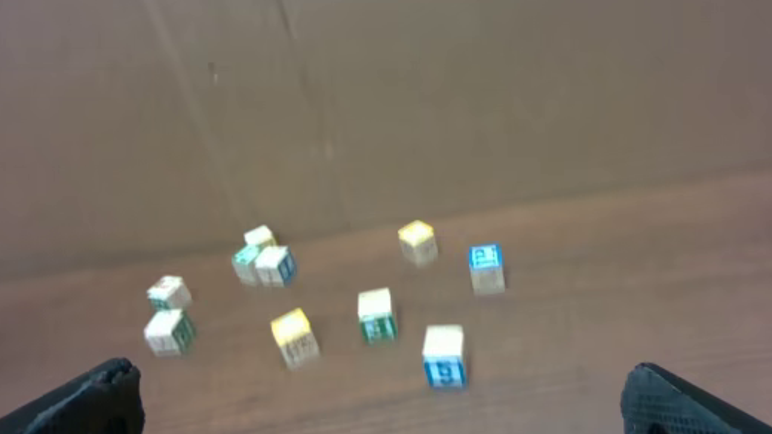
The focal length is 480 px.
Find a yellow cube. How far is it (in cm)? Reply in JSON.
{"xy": [294, 336], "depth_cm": 41.9}
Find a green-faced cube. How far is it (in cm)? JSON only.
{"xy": [376, 315], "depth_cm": 41.9}
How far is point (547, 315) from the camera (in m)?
0.411
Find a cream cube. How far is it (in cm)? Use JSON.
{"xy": [168, 293], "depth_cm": 52.5}
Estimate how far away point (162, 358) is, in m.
0.477
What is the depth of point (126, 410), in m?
0.088
